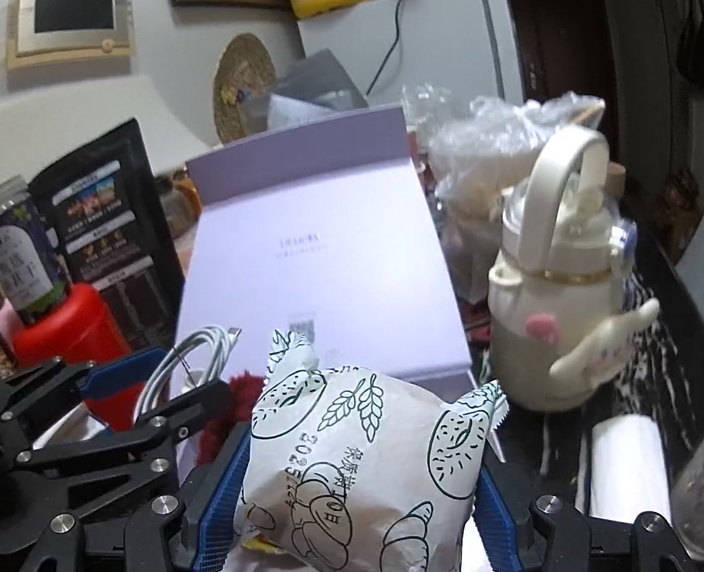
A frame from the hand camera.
**Answer this for the image: the point at <524, 353> closer to the camera than the puffy white bread packet at <360, 473>?**
No

**Depth of the point at <440, 370> from the viewer? No need to be exact.**
Around 23 cm

**So which is further, the point at <289, 223> or the point at <572, 388>?**
The point at <289, 223>

**Ranking the point at <469, 250> and the point at <328, 272> by distance from the camera, which comes out farther?**
The point at <469, 250>

